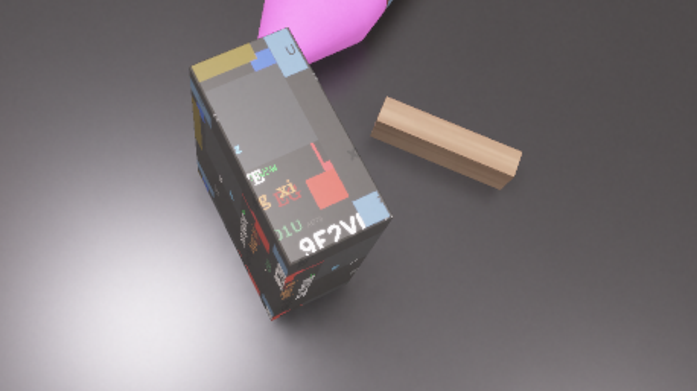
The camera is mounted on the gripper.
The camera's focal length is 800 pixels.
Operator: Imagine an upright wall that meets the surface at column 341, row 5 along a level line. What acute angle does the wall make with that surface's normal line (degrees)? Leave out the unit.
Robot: 43
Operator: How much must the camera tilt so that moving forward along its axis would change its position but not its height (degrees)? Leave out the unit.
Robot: 70
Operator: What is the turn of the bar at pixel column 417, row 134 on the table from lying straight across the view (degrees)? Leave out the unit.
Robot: 21
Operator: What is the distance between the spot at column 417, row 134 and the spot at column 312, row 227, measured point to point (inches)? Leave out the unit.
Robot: 6.1
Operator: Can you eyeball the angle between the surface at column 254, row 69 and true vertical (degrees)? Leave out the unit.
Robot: 90
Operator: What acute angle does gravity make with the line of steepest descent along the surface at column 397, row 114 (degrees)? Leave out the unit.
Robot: 90
